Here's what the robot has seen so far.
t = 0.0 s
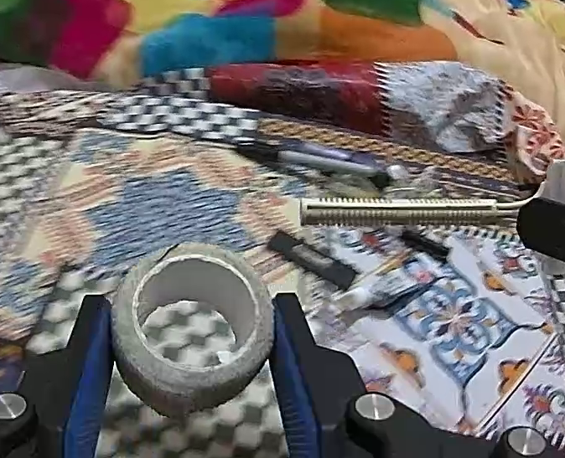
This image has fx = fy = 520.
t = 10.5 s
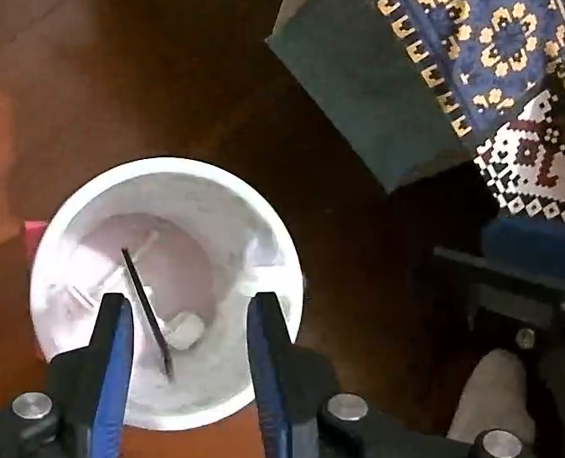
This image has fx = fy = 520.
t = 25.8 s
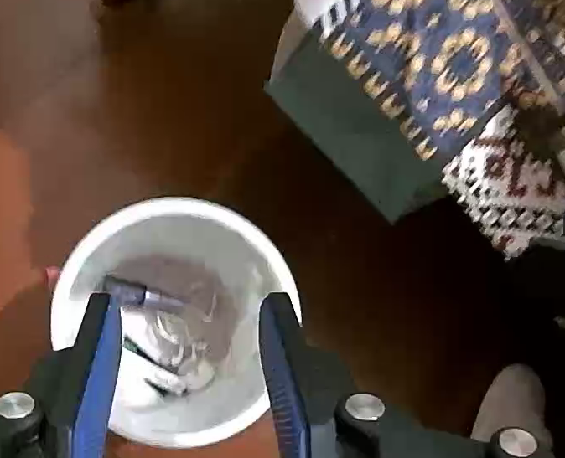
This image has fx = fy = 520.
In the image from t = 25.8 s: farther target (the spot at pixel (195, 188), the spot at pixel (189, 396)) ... The spot at pixel (195, 188)
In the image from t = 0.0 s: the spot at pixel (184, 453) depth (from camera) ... 302 mm
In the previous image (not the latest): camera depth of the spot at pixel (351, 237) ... 612 mm
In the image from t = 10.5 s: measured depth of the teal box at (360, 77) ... 522 mm
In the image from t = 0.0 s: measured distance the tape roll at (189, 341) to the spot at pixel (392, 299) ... 156 mm
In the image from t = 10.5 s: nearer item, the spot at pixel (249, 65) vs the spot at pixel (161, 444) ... The spot at pixel (161, 444)
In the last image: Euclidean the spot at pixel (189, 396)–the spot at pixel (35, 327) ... 183 mm
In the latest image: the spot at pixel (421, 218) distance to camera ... 685 mm
